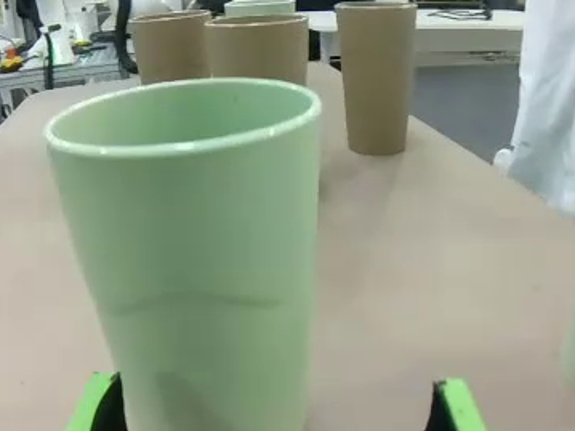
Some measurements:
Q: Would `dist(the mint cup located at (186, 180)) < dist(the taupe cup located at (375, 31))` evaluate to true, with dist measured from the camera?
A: Yes
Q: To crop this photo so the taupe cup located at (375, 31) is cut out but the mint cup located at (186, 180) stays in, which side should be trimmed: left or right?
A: Right
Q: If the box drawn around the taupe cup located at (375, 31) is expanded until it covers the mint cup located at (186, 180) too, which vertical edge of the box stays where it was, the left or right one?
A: Right
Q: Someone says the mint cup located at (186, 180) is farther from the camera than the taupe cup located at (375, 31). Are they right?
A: No
